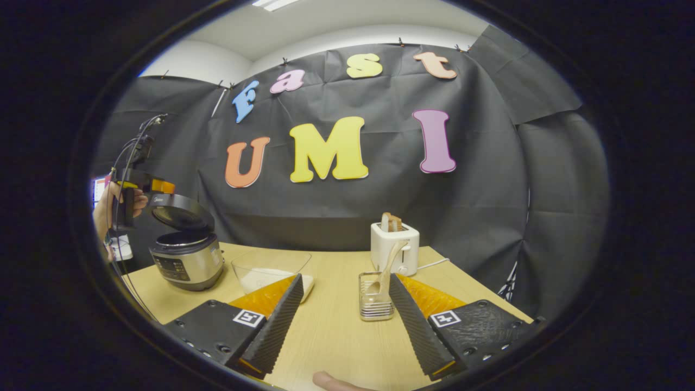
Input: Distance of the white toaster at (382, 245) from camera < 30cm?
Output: no
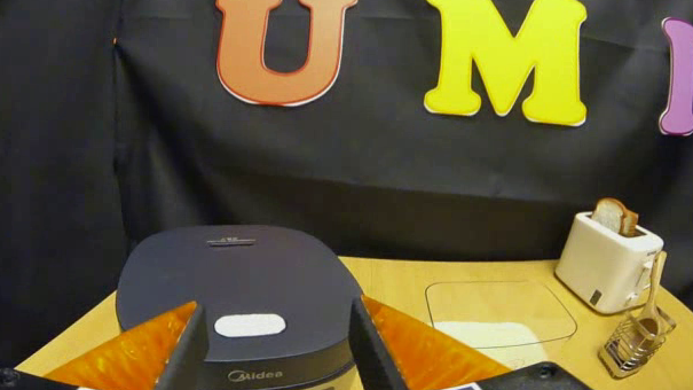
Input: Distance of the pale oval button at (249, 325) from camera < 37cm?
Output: yes
